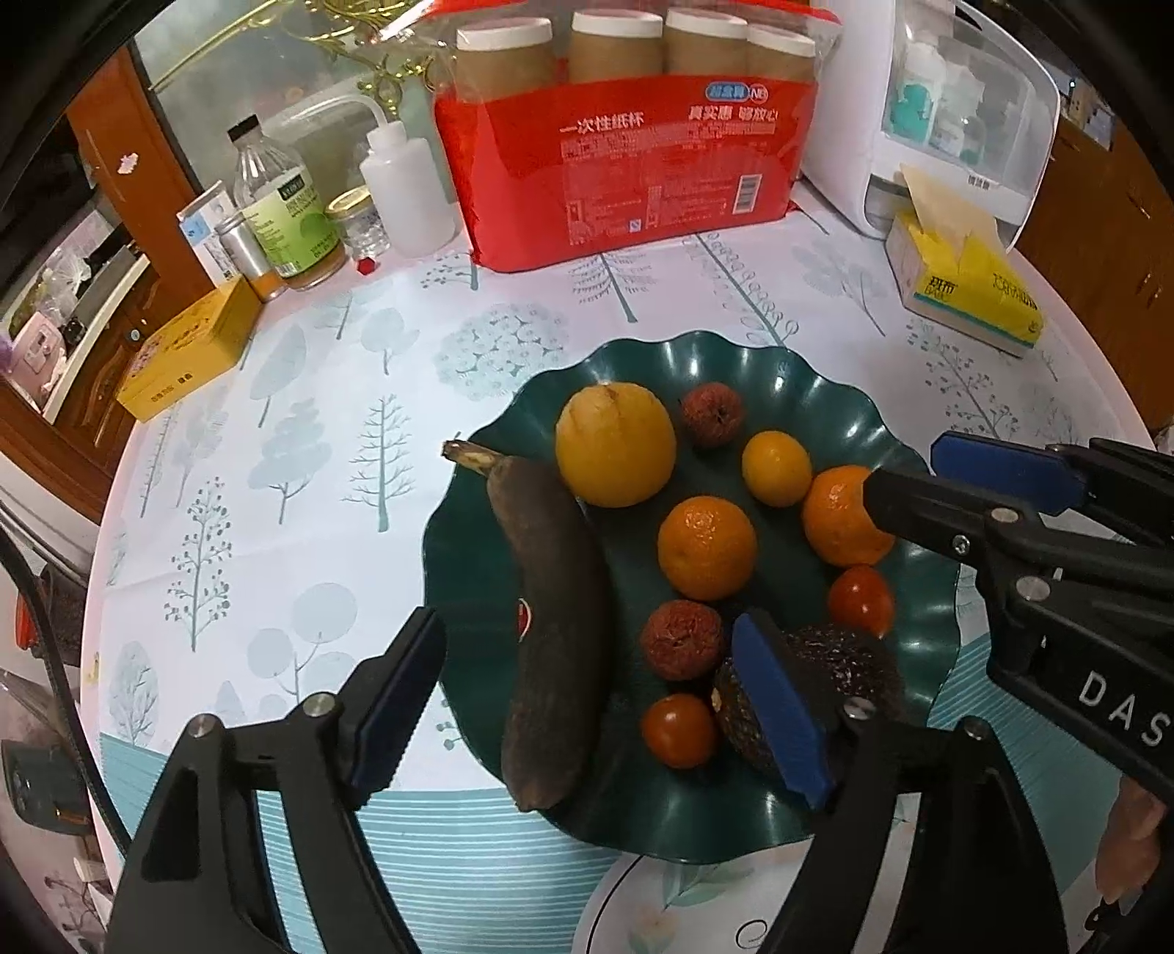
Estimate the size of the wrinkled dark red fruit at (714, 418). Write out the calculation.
Actual span ~ 2.9 cm
Opposite edges: (704, 385), (723, 444)
Span in pixels = sqrt((723 - 704)**2 + (444 - 385)**2) = 62 px
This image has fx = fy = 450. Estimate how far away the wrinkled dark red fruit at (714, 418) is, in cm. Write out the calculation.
Distance = focal length * actual span / span in pixels = 450 * 2.9 / 62 = 21.0 cm
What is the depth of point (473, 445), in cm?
19.7
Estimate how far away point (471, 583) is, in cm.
18.4
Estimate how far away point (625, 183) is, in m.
0.25
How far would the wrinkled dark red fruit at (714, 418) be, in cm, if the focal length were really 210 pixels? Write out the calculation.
Distance = focal length * actual span / span in pixels = 210 * 2.9 / 62 = 9.8 cm
